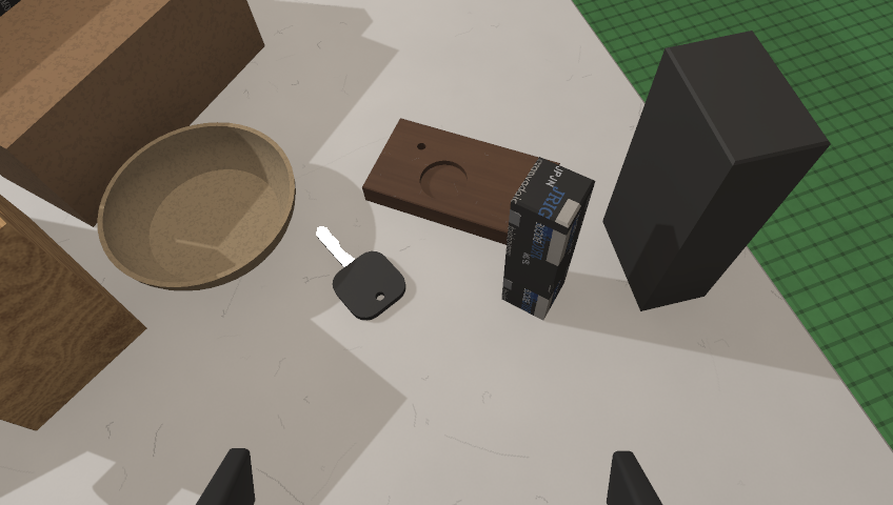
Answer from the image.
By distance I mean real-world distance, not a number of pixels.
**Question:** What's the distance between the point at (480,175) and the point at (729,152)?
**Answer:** Around 5.1 inches.

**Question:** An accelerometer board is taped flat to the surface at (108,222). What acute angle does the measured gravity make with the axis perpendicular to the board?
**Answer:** Around 77°.

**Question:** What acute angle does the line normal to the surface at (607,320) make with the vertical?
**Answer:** Around 0°.

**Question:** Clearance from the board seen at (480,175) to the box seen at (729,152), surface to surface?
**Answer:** Around 1.0 inches.

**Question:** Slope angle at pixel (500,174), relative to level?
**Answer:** Around 0°.

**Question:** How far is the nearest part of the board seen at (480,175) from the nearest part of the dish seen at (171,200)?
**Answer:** Around 1.2 inches.

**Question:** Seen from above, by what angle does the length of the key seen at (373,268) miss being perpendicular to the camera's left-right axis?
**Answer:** Around 36°.

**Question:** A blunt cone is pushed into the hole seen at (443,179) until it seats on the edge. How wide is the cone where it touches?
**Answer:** Around 0.9 inches.

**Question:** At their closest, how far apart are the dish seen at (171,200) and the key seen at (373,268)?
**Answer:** Around 0.5 inches.

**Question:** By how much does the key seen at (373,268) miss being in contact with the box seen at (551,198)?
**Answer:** Around 1.7 inches.

